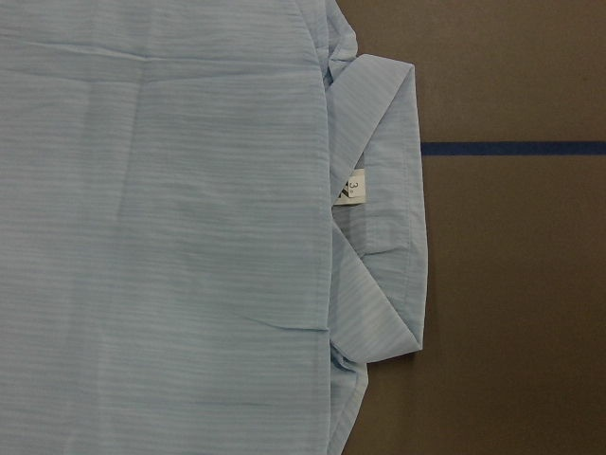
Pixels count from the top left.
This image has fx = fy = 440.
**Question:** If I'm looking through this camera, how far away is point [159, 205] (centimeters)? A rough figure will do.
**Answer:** The photo places point [159, 205] at a depth of 31 cm.

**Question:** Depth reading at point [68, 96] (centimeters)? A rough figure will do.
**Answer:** As far as I can tell, point [68, 96] is 34 cm from the camera.

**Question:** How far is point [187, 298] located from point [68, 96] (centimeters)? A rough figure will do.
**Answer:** As the crow flies, point [187, 298] to point [68, 96] is 18 cm.

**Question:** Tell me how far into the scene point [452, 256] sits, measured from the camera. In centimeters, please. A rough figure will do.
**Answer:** The distance from the camera to point [452, 256] is 30 cm.

